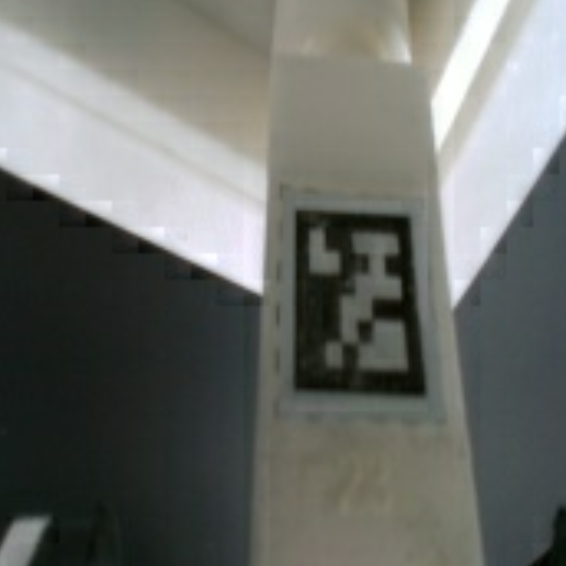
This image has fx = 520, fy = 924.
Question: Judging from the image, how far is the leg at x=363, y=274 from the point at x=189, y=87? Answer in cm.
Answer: 6 cm

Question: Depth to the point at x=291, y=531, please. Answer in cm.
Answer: 7 cm

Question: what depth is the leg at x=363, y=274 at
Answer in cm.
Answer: 8 cm

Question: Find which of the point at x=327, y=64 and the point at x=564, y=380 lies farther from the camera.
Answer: the point at x=564, y=380

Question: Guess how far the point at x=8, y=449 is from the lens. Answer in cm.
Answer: 26 cm

